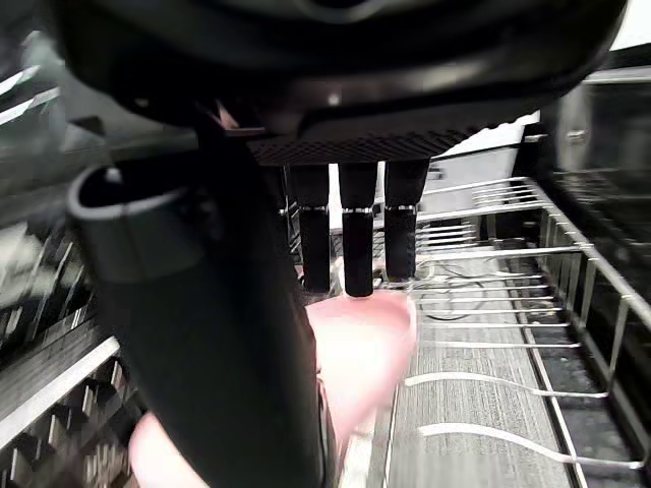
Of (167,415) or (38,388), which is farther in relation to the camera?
(38,388)

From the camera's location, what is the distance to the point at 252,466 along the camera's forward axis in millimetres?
66

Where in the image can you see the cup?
(362, 352)

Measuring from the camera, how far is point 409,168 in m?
0.110

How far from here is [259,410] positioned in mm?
64

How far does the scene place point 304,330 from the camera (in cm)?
7.7

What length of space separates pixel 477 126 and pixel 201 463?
0.297 ft

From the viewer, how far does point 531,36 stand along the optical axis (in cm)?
4.4

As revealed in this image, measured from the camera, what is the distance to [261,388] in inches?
2.56

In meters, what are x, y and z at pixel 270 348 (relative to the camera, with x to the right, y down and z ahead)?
(-0.013, 0.022, 0.067)

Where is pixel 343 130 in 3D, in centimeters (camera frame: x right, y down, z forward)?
(0.3, -2.5, 6.5)

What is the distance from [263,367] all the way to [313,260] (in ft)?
0.256

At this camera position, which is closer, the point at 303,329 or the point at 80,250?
the point at 80,250

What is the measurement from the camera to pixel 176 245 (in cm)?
4.9

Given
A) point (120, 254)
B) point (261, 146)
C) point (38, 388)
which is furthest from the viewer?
point (38, 388)

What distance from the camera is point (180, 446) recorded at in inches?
2.49

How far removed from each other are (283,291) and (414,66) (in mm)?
50
